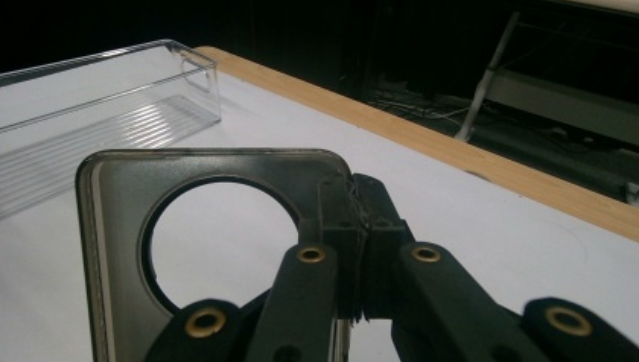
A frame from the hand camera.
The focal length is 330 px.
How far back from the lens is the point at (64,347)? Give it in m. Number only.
0.20
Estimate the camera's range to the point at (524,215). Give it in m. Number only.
0.32
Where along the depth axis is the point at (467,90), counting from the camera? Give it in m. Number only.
1.94
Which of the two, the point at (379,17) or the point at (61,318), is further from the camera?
point at (379,17)
